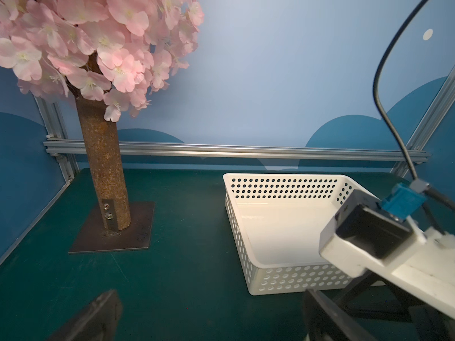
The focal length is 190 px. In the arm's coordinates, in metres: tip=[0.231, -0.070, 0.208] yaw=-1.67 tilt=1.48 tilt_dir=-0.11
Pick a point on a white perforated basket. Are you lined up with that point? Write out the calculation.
White perforated basket: at (297, 277)
Going straight down, the gripper lands: below the picture
Error right in the picture: about 0.139 m
Error up in the picture: about 0.118 m
Picture right, in the arm's axes = (cos(yaw), sin(yaw)) = (cos(-1.67), sin(-1.67)) = (-0.099, -0.995)
Picture up, in the arm's axes = (-sin(yaw), cos(yaw)) = (0.995, -0.099)
Move = error right * picture right + error up * picture up = 0.139 * (-0.099, -0.995) + 0.118 * (0.995, -0.099) = (0.104, -0.150) m
Target = tip + move = (0.231, -0.070) + (0.104, -0.150) = (0.335, -0.220) m
Length of the move = sqrt(0.104^2 + (-0.150)^2) = 0.183 m
Lined up (within 0.02 m)? 0.183 >= 0.02, so no
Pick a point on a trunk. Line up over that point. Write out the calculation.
Trunk: at (103, 177)
Going straight down, the gripper lands: below the picture
Error right in the picture: about -0.178 m
Error up in the picture: about 0.225 m
Picture right, in the arm's axes = (cos(yaw), sin(yaw)) = (cos(-1.67), sin(-1.67)) = (-0.099, -0.995)
Picture up, in the arm's axes = (-sin(yaw), cos(yaw)) = (0.995, -0.099)
Move = error right * picture right + error up * picture up = -0.178 * (-0.099, -0.995) + 0.225 * (0.995, -0.099) = (0.241, 0.155) m
Target = tip + move = (0.231, -0.070) + (0.241, 0.155) = (0.472, 0.085) m
Length of the move = sqrt(0.241^2 + 0.155^2) = 0.287 m
Lined up before moving (within 0.02 m)? 0.287 >= 0.02, so no
